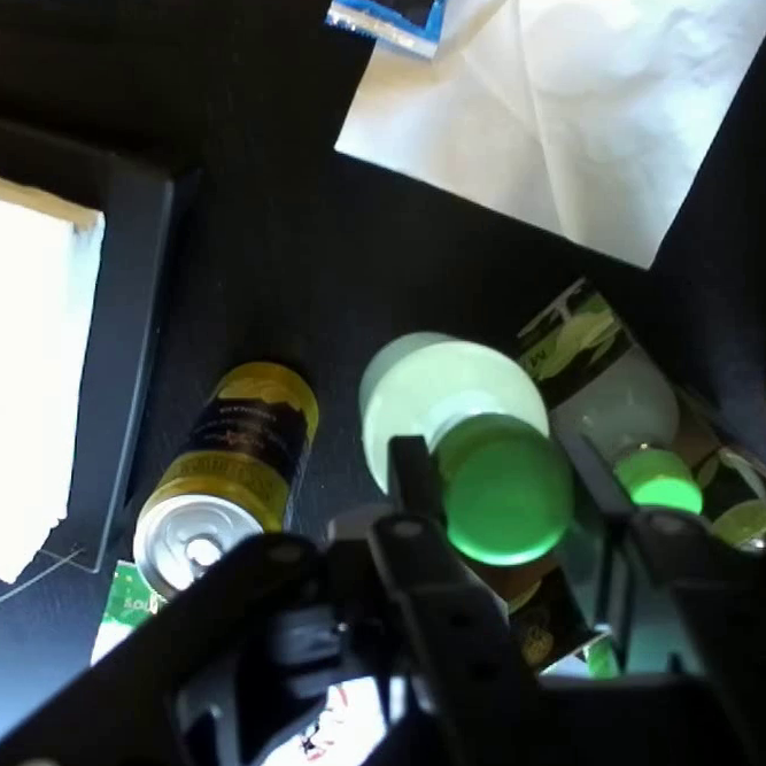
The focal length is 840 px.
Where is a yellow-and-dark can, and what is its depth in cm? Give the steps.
Location: (227, 467)
Opposite edges: (181, 454), (285, 518)
Size in pixels = √((285 − 181)² + (518 − 454)²) = 122 px
Physical size ≈ 5.0 cm
Distance = focal length × physical size ÷ size in pixels = 840 × 5.0 ÷ 122 = 34.4 cm
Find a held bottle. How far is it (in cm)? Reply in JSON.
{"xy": [447, 380], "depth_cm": 20.4}
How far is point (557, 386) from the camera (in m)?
0.349
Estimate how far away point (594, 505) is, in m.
0.136
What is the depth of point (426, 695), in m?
0.091
